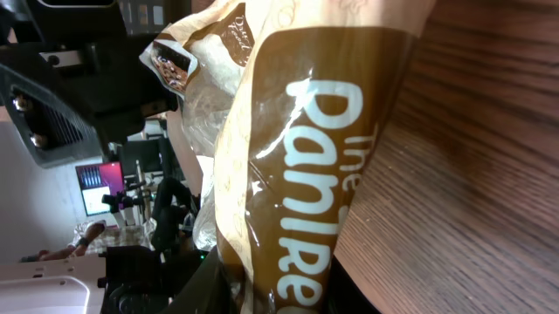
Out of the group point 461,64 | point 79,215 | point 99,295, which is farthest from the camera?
point 79,215

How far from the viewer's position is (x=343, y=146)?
6.5cm

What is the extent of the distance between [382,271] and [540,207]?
8.7cm

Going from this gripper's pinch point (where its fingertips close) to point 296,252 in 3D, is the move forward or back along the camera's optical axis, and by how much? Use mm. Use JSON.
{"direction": "back", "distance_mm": 22}

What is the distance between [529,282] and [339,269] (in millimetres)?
81

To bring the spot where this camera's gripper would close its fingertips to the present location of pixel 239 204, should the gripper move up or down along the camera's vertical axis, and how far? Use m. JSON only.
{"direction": "up", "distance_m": 0.021}

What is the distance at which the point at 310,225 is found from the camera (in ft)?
0.231

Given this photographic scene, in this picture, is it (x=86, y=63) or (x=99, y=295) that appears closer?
(x=86, y=63)

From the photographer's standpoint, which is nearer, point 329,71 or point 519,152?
point 329,71

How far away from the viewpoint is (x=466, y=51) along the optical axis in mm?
110

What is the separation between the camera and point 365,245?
0.171 m

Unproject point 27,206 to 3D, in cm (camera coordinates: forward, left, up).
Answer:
(351.0, 312.4, -63.2)

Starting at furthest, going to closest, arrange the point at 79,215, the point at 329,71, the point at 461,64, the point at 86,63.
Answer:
the point at 79,215, the point at 86,63, the point at 461,64, the point at 329,71

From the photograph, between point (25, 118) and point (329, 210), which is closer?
point (329, 210)

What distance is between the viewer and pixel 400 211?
0.146 metres

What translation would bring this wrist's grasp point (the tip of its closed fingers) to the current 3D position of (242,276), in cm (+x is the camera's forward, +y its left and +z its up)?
(-1.4, 1.0, 0.1)

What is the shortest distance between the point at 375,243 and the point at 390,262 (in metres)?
0.013

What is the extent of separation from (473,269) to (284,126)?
10.7 cm

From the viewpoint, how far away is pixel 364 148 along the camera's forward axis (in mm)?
66

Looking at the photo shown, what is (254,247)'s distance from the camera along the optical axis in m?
0.078

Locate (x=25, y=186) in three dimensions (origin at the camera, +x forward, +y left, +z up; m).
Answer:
(3.507, 3.143, -0.380)

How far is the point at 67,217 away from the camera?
11.993 feet

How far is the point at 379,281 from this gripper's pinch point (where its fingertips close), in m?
0.099

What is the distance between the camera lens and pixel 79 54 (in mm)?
182

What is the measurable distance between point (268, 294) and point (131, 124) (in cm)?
17.5

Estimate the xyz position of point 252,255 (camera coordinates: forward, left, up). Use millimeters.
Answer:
(78, 7, -28)

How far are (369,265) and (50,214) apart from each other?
179.98 inches
